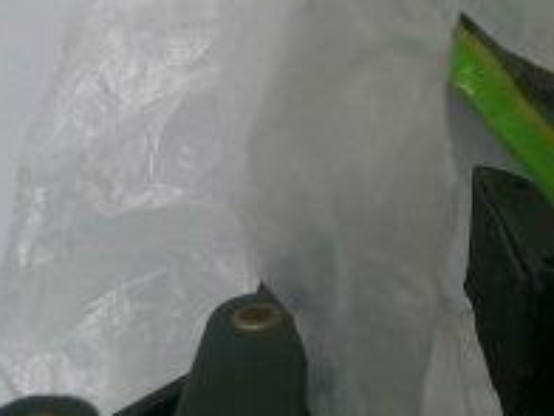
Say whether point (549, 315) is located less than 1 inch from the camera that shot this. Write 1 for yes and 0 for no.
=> 0
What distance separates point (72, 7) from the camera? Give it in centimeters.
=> About 14.8 centimeters.
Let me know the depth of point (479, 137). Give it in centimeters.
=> About 12.2 centimeters.
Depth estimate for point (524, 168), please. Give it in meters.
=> About 0.117 meters.
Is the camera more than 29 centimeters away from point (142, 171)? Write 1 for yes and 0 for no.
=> 0
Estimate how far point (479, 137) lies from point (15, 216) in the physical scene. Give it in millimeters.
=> About 102 millimeters.
